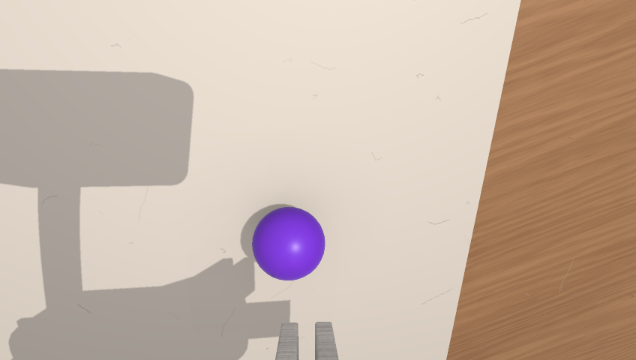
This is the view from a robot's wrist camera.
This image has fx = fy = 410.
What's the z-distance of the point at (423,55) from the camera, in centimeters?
17.7 cm, roughly.
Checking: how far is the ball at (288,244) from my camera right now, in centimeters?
It's 17.3 cm away.
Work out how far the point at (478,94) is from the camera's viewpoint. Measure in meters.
Around 0.189 m.
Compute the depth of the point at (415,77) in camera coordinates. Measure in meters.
The depth is 0.181 m.
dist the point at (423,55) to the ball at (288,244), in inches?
Around 3.9 in, point to point.
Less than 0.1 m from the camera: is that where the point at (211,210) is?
No
